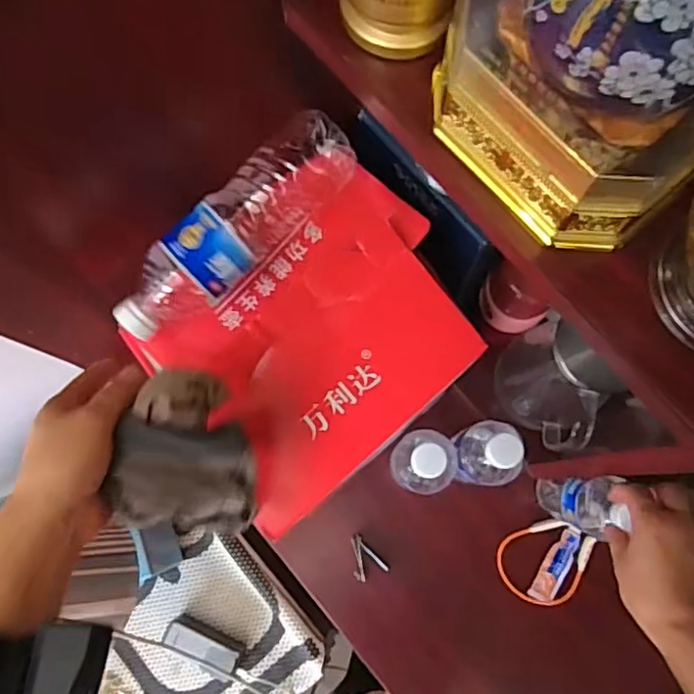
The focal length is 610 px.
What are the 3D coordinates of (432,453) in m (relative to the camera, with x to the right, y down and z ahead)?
(0.076, 0.096, 0.537)

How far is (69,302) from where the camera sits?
20.57 inches

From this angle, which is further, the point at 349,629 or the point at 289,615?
the point at 289,615

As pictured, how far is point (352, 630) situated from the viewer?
0.725 m

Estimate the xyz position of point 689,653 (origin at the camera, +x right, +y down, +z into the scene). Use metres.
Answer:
(0.233, 0.210, 0.401)

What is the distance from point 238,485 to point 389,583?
0.401 m

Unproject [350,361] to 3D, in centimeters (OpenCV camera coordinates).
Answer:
(0.4, 1.4, 50.9)

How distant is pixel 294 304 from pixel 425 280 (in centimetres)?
11.0

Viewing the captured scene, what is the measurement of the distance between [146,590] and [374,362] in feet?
2.433

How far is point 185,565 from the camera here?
104.0cm

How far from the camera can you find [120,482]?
0.382 metres

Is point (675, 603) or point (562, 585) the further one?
point (562, 585)

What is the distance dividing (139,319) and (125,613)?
492mm

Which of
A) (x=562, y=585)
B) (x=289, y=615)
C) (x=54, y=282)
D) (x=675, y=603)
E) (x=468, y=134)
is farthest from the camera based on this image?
(x=289, y=615)

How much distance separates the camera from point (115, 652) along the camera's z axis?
3.300ft

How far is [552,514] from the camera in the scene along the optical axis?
72.2 cm

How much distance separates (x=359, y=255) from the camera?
0.506 meters

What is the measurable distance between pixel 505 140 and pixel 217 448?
0.253 metres

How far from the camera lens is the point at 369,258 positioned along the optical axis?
506mm

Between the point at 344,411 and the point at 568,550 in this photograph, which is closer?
the point at 344,411

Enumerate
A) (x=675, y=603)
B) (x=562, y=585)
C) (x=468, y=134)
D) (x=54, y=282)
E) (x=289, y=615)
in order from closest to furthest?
(x=468, y=134)
(x=675, y=603)
(x=54, y=282)
(x=562, y=585)
(x=289, y=615)

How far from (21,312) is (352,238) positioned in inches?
10.69

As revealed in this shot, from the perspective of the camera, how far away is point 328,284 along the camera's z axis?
0.503m
